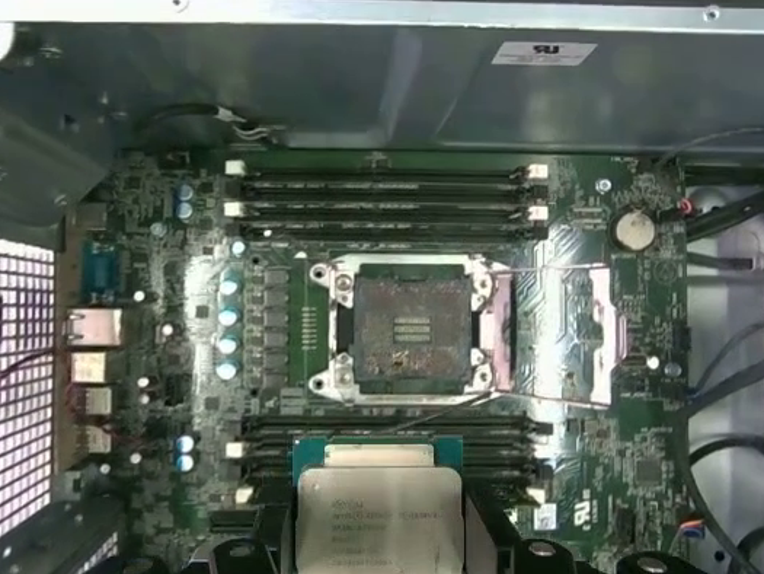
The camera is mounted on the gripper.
Query: A rangefinder aimed at the socket accidentally measured the cpu instead. Is the resulting reading for the socket too low or too high?
Result: too low
Query: If the socket and the cpu swapped places, would the socket end up farther from the camera than it is now?
Result: no
